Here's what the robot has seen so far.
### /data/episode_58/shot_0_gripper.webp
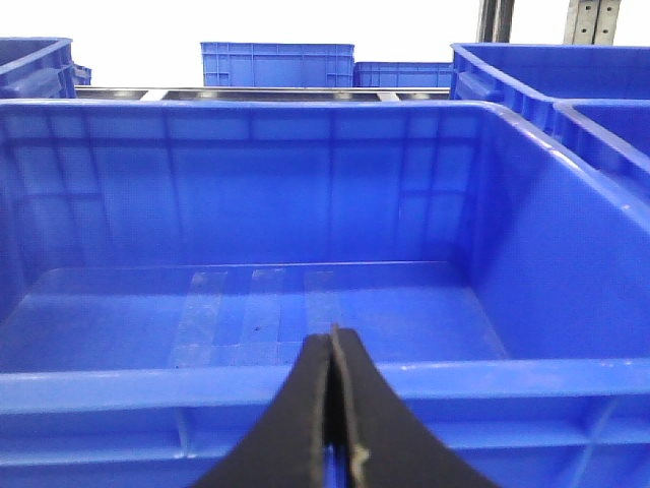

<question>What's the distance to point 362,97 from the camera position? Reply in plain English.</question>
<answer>Estimated at 110.5 cm.</answer>
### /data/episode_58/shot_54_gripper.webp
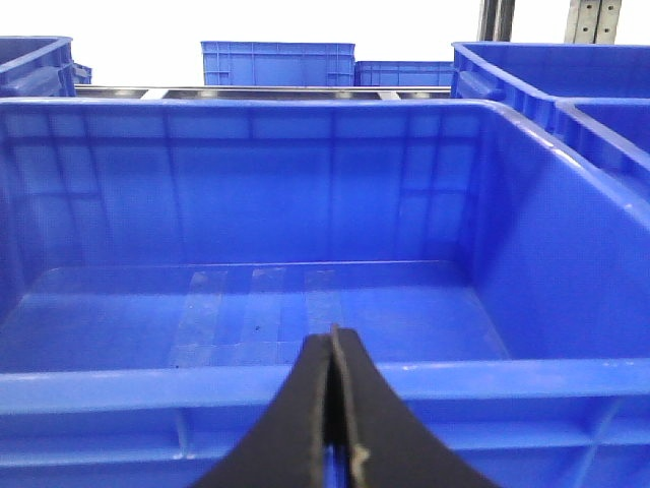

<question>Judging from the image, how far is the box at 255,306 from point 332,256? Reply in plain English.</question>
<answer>Close to 9.7 cm.</answer>
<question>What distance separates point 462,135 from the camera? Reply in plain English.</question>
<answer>It's about 44.1 cm away.</answer>
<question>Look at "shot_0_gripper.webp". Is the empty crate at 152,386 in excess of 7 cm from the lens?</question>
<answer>yes</answer>
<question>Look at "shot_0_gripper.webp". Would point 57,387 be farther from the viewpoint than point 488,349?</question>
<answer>no</answer>
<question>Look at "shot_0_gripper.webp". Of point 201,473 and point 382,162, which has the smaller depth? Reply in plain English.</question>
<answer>Closer: point 201,473</answer>
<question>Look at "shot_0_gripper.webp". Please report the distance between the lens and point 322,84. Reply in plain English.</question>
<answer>I'd estimate 148.5 cm.</answer>
